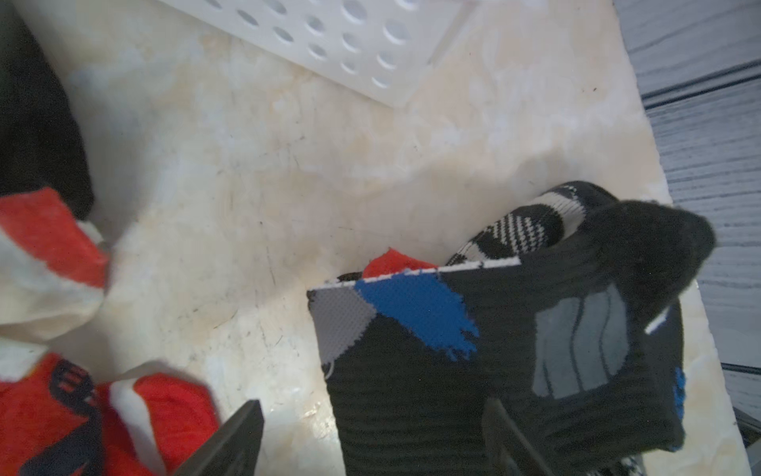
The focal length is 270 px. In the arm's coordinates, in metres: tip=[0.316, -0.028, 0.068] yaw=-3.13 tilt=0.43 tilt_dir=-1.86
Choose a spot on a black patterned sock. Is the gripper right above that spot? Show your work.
Black patterned sock: at (548, 334)
Where the gripper would land: (375, 397)
Offset right in the image ≈ 0.062 m
Offset up in the image ≈ 0.023 m
Image right, in the arm's axes = (cos(yaw), sin(yaw)) = (cos(-3.13), sin(-3.13)) = (-1.000, -0.012)
Image up, in the arm's axes = (-sin(yaw), cos(yaw)) = (0.012, -1.000)
Move = offset right × image right + offset up × image up = 0.062 × (-1.000, -0.012) + 0.023 × (0.012, -1.000) = (-0.062, -0.024) m
New position = tip + move = (0.316, -0.028) + (-0.062, -0.024) = (0.254, -0.052) m
Length of the move = √((-0.062)² + (-0.024)²) = 0.066 m
Lined up (within 0.02 m)? 0.066 ≥ 0.02, so no
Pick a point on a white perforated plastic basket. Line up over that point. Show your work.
White perforated plastic basket: at (373, 45)
Where the gripper would land: (375, 397)
Offset right in the image ≈ -0.001 m
Offset up in the image ≈ 0.118 m
Image right, in the arm's axes = (cos(yaw), sin(yaw)) = (cos(-3.13), sin(-3.13)) = (-1.000, -0.012)
Image up, in the arm's axes = (-sin(yaw), cos(yaw)) = (0.012, -1.000)
Move = offset right × image right + offset up × image up = -0.001 × (-1.000, -0.012) + 0.118 × (0.012, -1.000) = (0.002, -0.118) m
New position = tip + move = (0.316, -0.028) + (0.002, -0.118) = (0.318, -0.146) m
Length of the move = √(0.002² + (-0.118)²) = 0.118 m
Already lined up (within 0.02 m)? 0.118 ≥ 0.02, so no
